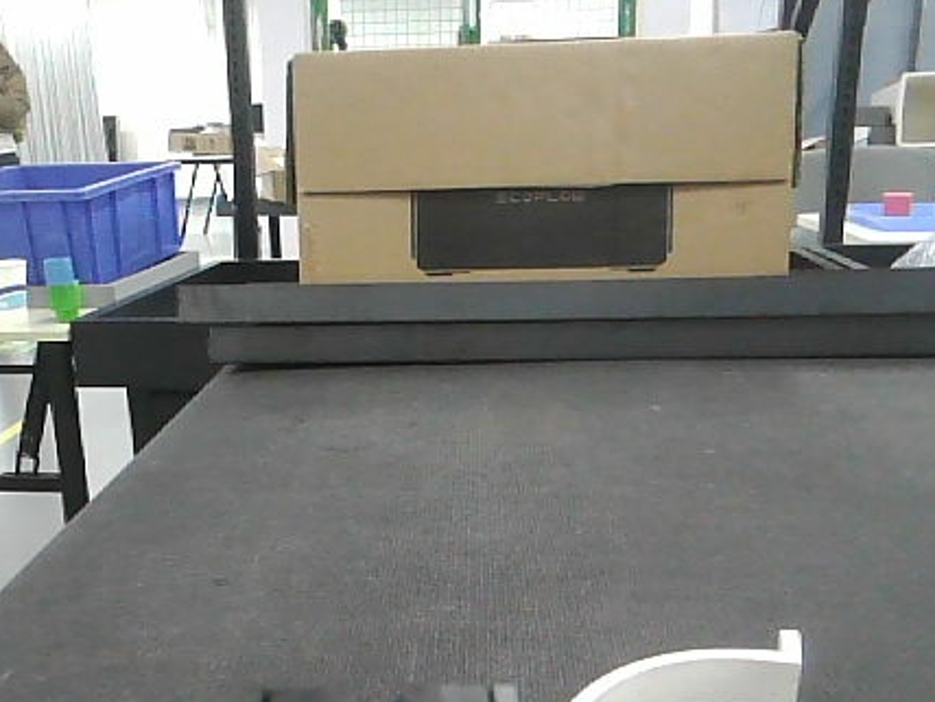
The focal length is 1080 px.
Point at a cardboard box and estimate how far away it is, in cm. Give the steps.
Pixel: (477, 158)
Endpoints: (296, 165), (794, 153)
Size in pixels = sqrt((794 - 296)^2 + (165 - 153)^2) = 498 px
True size ≈ 45.8 cm
Distance from the camera = focal length * true size / size in pixels = 1080 * 45.8 / 498 = 99.3 cm
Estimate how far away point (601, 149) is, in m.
1.00
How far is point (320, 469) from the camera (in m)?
0.77
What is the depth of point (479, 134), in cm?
101.4
